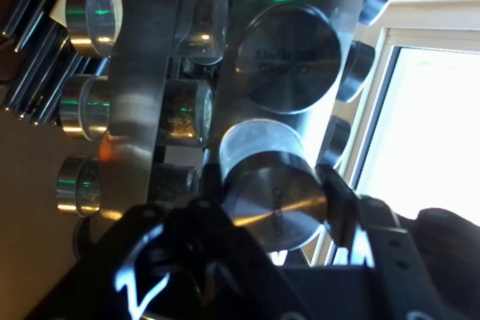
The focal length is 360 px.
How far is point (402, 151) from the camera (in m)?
0.592
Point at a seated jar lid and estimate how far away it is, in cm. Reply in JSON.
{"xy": [290, 58], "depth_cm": 16.5}
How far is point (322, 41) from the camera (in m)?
0.161
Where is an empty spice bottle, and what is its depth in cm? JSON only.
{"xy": [275, 204], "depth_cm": 14.2}
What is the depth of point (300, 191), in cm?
14.1
